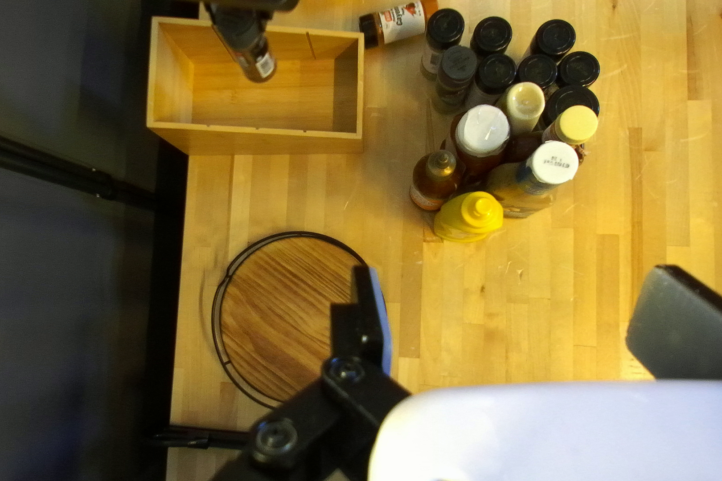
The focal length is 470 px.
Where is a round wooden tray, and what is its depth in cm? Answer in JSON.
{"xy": [288, 278], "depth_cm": 65.4}
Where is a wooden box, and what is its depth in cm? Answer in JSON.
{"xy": [219, 114], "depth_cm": 70.6}
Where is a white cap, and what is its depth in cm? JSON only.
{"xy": [481, 134], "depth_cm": 51.1}
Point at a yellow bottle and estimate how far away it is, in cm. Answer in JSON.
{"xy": [469, 216], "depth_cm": 51.7}
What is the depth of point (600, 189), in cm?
62.8
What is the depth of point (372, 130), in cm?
68.0
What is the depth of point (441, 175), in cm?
51.9
